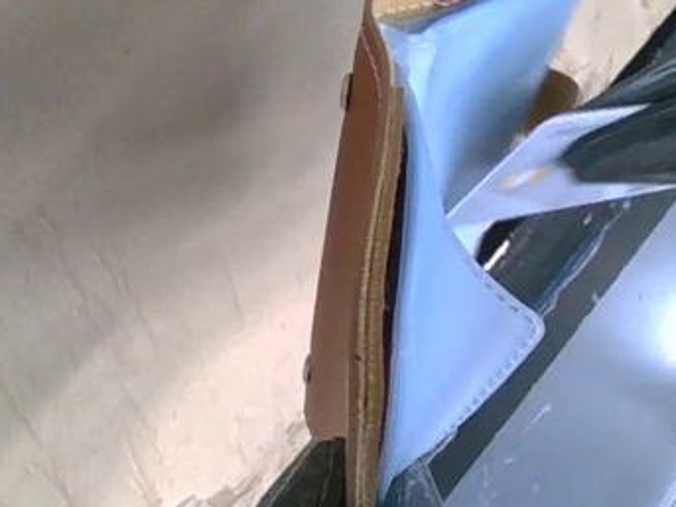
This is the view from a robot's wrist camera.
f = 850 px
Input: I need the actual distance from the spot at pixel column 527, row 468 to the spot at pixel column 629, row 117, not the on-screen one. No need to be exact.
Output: They're about 39cm apart.
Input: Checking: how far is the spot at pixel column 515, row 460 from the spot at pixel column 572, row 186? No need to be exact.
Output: Straight line: 34cm.
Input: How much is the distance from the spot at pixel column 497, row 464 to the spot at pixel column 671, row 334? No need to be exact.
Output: I get 20cm.
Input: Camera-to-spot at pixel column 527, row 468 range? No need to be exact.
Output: Around 51cm.
